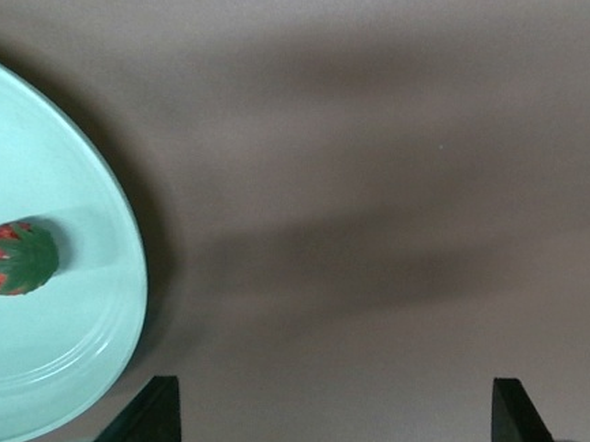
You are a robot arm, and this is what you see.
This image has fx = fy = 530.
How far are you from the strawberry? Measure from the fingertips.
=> Something like 5.8 inches.
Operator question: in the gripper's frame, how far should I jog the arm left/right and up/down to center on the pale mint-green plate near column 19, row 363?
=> It's 6.3 inches to the left and 1.2 inches down.
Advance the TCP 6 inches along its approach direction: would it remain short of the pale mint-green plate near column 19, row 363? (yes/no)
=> No.
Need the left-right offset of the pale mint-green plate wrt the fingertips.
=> Something like 6.3 inches to the left.
